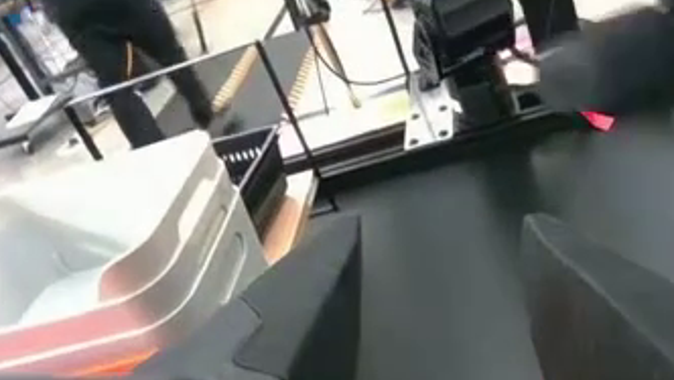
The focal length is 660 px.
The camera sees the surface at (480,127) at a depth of 617 mm.
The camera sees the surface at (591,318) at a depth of 78 mm.
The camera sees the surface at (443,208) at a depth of 562 mm.
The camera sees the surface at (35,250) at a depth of 502 mm.
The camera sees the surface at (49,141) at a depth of 3871 mm.
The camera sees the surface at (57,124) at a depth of 3974 mm.
